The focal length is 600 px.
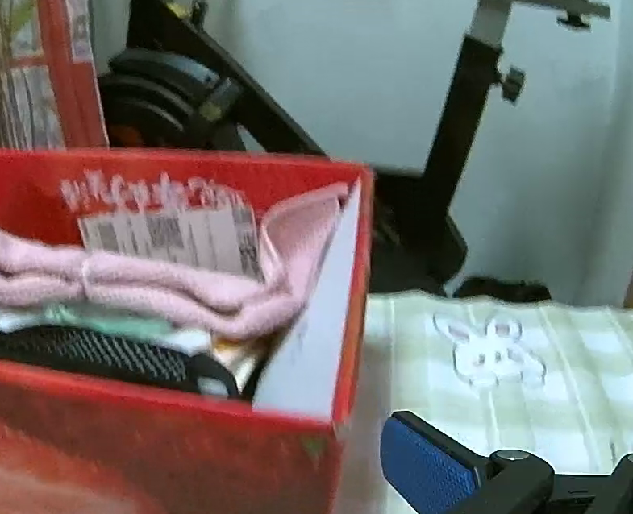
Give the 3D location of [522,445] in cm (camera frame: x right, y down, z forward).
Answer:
(12.9, 11.1, 34.1)

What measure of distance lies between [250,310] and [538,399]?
20.4cm

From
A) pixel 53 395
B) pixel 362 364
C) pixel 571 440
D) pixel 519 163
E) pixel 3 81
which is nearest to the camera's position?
pixel 53 395

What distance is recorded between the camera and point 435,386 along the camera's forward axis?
0.390 metres

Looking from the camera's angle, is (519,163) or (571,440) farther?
(519,163)

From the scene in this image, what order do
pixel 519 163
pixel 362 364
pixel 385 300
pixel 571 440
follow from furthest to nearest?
1. pixel 519 163
2. pixel 385 300
3. pixel 362 364
4. pixel 571 440

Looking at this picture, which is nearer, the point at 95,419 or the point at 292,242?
the point at 95,419

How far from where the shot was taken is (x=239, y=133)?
1.086 m

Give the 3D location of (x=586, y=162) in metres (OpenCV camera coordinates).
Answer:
(0.552, -0.189, 1.121)

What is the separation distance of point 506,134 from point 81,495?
44.06 inches

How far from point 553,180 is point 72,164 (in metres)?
1.017

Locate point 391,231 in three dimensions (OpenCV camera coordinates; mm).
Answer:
(130, -44, 1037)

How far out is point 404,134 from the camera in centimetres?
123.5

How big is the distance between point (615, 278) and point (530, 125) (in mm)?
385

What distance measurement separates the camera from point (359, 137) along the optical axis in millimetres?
1271

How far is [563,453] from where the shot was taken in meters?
0.333

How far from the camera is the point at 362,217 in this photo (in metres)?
0.315

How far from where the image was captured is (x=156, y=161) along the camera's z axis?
0.385 meters

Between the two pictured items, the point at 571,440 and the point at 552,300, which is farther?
the point at 552,300

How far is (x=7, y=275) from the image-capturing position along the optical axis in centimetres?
34.7

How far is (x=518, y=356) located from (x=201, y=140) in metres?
0.777

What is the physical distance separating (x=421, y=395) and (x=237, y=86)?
2.566ft

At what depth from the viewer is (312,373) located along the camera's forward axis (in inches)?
9.27
